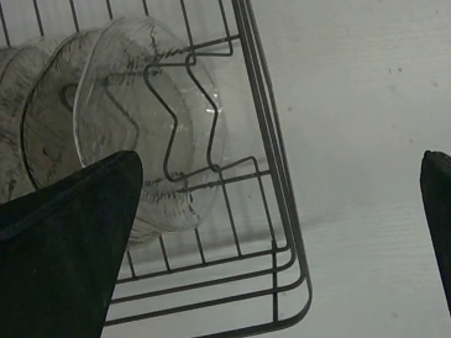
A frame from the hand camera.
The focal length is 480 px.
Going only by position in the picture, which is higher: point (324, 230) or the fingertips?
The fingertips.
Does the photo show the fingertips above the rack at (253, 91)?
No.
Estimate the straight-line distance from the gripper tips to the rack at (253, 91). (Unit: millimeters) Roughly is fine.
253 mm.
